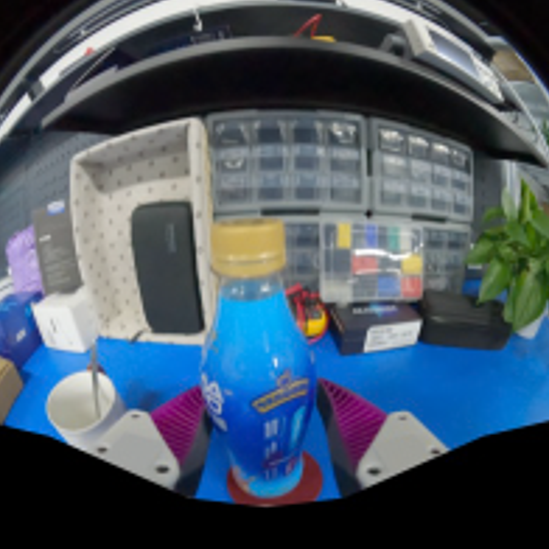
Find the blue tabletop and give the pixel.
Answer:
(471, 393)

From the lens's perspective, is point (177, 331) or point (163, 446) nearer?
point (163, 446)

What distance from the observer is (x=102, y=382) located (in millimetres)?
171

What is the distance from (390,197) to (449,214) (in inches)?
6.19

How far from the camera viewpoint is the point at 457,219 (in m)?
0.409

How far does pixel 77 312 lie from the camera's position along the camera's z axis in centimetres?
33.2

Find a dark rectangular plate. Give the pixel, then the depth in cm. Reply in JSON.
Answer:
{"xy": [166, 267], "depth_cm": 34.2}

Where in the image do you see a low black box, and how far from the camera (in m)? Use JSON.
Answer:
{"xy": [376, 329], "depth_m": 0.338}

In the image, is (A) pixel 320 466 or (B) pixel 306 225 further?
(B) pixel 306 225

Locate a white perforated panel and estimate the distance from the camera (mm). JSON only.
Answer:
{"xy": [149, 225], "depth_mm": 318}

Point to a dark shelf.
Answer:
[233, 71]

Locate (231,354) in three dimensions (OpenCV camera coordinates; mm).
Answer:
(-17, 32, 93)

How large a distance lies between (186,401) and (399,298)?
1.281 ft

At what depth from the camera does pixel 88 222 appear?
346mm

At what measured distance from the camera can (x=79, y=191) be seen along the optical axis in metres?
0.308

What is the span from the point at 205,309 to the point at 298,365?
0.959 feet

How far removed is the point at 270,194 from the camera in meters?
0.403

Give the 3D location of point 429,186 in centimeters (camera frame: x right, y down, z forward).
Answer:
(30.9, -17.8, 38.9)

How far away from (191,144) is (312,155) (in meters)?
0.201

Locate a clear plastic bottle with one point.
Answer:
(256,365)

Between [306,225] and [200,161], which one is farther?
[306,225]

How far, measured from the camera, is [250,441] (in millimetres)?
99

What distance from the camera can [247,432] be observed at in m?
0.096
